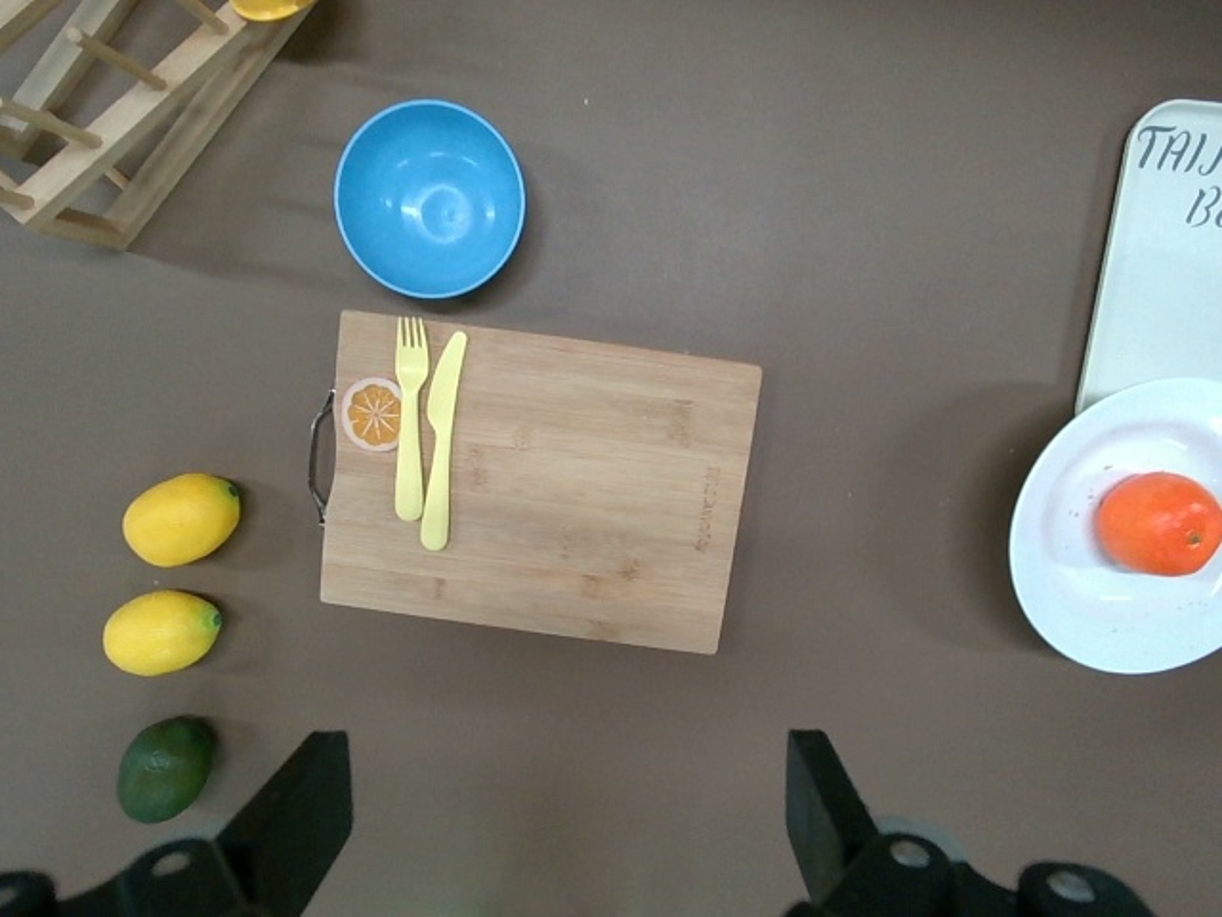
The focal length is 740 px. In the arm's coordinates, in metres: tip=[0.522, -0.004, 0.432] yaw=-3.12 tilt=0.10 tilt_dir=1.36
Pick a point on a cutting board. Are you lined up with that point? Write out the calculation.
Cutting board: at (600, 453)
Spot straight below the gripper: (615, 448)
Gap right in the picture ≈ -0.011 m
Gap up in the picture ≈ -0.004 m
Picture right, in the arm's axes = (cos(yaw), sin(yaw)) = (cos(-3.12), sin(-3.12)) = (-1.000, -0.022)
Picture up, in the arm's axes = (-sin(yaw), cos(yaw)) = (0.022, -1.000)
Move = gap right × picture right + gap up × picture up = -0.011 × (-1.000, -0.022) + (-0.004) × (0.022, -1.000) = (0.011, 0.004) m
Target = tip + move = (0.522, -0.004) + (0.011, 0.004) = (0.533, 0.000) m
Distance to move = √(0.011² + 0.004²) = 0.012 m
Lined up (within 0.02 m)? 0.012 < 0.02, so yes
